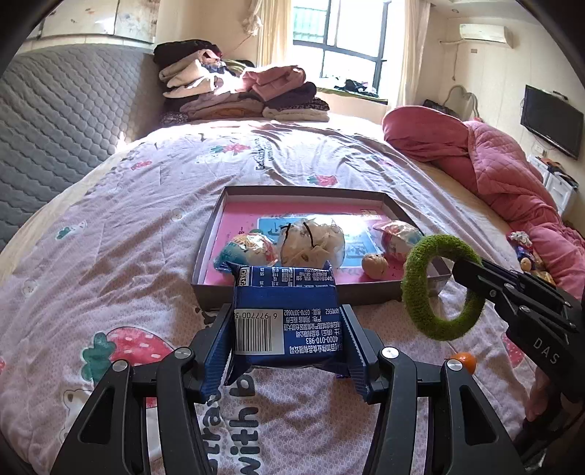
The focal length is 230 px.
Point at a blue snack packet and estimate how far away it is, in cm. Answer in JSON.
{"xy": [289, 318], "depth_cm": 10.1}
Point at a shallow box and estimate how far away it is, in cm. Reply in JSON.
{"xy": [399, 210], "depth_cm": 35.9}
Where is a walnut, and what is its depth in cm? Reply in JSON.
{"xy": [375, 265], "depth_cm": 24.3}
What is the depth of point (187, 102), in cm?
99.5
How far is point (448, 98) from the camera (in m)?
2.056
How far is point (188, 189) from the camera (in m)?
0.405
